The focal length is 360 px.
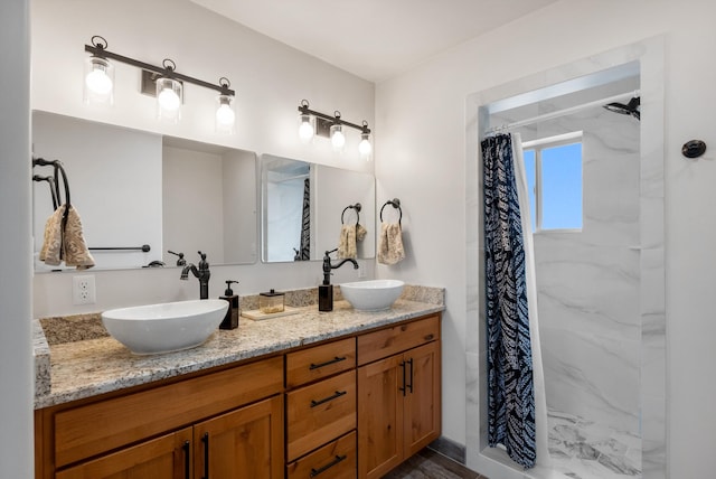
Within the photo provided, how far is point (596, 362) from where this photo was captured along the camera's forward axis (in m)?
2.55

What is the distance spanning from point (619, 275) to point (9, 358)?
3018 millimetres

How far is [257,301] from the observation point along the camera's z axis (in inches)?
80.0

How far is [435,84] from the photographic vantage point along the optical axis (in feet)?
7.71

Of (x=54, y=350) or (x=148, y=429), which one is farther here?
(x=54, y=350)

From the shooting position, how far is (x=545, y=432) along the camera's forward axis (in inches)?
76.9

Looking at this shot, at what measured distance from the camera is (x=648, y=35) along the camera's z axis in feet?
5.09

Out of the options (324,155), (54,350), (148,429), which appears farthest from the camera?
(324,155)

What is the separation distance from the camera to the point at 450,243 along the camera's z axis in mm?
2262

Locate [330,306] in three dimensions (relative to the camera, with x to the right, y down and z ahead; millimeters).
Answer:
(-162, 393, 2107)

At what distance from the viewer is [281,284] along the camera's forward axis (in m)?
2.20

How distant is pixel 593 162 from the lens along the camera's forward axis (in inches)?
104

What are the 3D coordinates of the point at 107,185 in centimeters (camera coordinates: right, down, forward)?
(-109, -24, 156)

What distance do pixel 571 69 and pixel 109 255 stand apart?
2.33 metres

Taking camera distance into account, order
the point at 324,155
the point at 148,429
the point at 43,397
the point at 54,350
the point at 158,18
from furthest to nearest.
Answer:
the point at 324,155, the point at 158,18, the point at 54,350, the point at 148,429, the point at 43,397

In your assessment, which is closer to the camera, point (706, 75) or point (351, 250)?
point (706, 75)

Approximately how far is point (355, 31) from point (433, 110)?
27.0 inches

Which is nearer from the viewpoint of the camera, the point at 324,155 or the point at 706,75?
the point at 706,75

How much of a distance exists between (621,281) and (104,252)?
10.0 ft

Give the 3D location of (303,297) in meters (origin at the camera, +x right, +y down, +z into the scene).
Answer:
(-0.34, 0.37, 2.27)

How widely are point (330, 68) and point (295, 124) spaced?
1.73 ft

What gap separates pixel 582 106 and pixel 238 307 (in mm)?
1969

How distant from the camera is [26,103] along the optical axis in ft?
1.42
